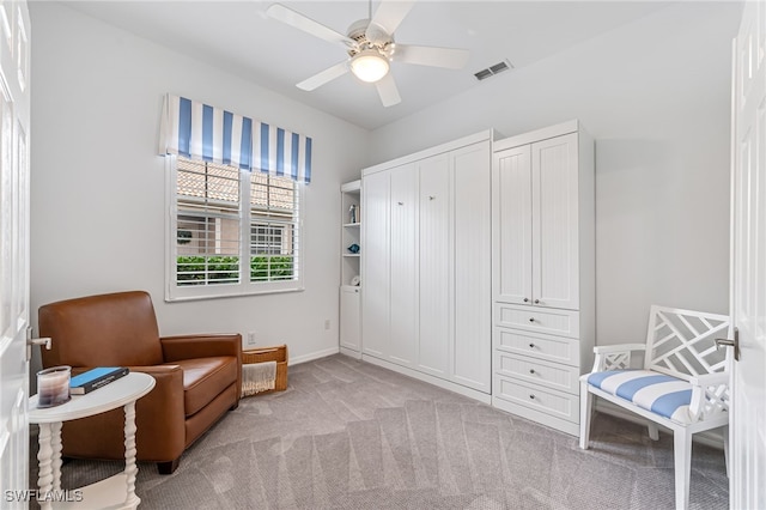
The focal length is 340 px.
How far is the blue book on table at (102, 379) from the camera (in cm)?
156.4
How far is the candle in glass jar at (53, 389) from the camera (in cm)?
138.8
